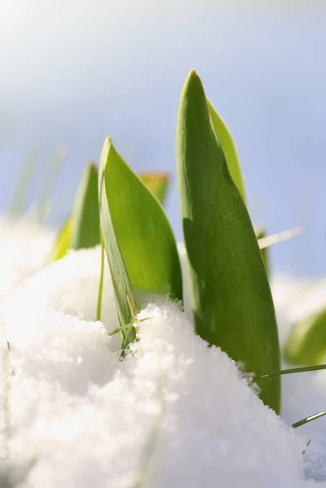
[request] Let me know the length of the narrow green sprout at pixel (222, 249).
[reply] 0.095 m.
